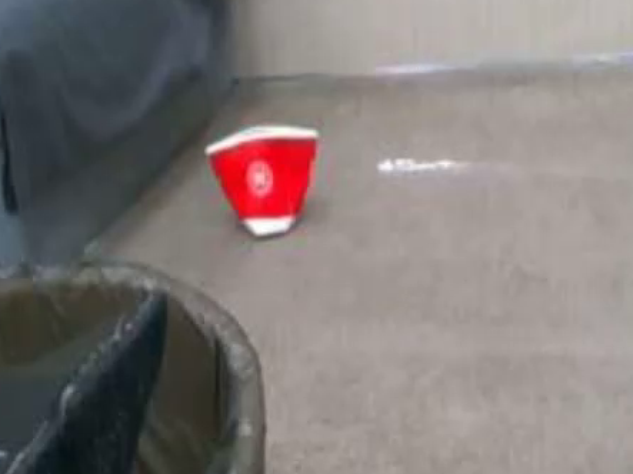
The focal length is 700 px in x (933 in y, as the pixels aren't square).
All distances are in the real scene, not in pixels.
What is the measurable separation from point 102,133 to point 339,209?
1.112ft

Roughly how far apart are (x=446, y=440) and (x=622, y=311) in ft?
0.85

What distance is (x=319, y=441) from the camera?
65.6 centimetres

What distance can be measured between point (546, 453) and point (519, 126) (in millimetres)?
688

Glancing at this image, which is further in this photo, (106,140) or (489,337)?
(106,140)

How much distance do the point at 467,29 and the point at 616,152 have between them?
46.9cm

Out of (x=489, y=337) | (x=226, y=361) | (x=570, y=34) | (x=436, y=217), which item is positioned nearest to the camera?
(x=226, y=361)

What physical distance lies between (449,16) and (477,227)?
61.5 centimetres

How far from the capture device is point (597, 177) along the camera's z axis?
1019 millimetres

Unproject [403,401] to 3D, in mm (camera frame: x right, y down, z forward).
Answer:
(87, 123, 684)

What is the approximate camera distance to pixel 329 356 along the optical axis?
2.504 feet

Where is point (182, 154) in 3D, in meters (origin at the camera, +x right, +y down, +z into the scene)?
(-0.237, -0.107, 1.293)

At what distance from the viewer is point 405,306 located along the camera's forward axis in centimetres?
82.0

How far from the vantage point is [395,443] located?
64.0 cm

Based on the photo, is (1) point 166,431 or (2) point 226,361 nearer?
(2) point 226,361

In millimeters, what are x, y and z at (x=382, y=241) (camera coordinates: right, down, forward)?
(90, 6, 948)

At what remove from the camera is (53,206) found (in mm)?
944

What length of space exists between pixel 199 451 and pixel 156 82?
0.84 metres

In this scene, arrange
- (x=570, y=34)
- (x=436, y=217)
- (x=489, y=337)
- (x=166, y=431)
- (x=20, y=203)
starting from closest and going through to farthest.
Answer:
(x=166, y=431) → (x=489, y=337) → (x=20, y=203) → (x=436, y=217) → (x=570, y=34)

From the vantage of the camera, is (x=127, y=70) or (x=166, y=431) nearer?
(x=166, y=431)

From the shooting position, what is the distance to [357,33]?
4.954 feet

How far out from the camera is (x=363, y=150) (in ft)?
3.97

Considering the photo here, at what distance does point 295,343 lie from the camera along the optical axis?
79.2 cm
